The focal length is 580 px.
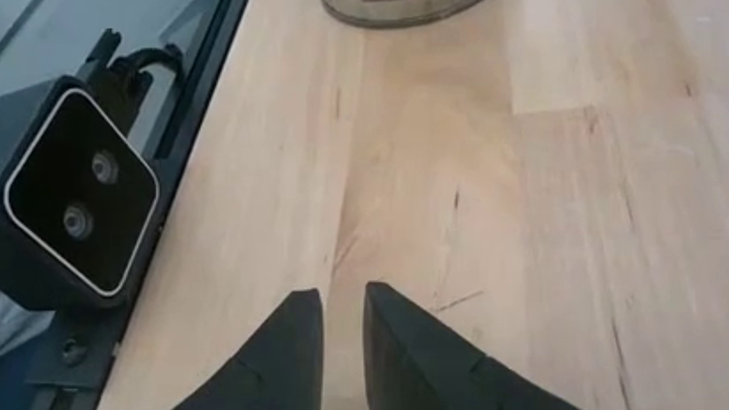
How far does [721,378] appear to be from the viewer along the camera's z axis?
11.7 centimetres

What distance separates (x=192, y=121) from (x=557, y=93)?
12.1 cm

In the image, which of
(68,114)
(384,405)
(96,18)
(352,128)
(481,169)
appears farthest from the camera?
(96,18)

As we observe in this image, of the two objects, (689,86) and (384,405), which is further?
(689,86)

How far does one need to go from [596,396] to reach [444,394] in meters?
0.07

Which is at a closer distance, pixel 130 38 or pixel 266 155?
pixel 266 155

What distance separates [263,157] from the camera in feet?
0.61

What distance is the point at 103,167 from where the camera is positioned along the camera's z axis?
0.480 ft

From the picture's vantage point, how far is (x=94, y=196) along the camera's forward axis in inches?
5.58

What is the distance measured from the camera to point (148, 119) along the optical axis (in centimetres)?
20.5

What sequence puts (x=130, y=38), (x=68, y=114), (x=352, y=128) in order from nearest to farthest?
(x=68, y=114)
(x=352, y=128)
(x=130, y=38)

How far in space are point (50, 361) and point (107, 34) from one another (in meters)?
0.10

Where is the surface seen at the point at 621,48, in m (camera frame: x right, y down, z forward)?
(0.074, -0.046, 0.178)

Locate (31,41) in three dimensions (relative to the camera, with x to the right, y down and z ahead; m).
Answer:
(-1.245, -0.613, 2.004)

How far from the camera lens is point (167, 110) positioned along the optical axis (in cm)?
20.8

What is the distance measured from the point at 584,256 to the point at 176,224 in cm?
11.5

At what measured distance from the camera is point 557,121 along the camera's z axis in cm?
16.7

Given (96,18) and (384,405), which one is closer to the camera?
(384,405)

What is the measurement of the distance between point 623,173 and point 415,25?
0.304 feet

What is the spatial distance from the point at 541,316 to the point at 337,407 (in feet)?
0.16

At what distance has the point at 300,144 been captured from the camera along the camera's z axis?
0.605 feet

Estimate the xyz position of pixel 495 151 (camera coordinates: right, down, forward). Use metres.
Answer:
(0.035, -0.015, 0.165)

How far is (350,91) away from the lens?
195mm
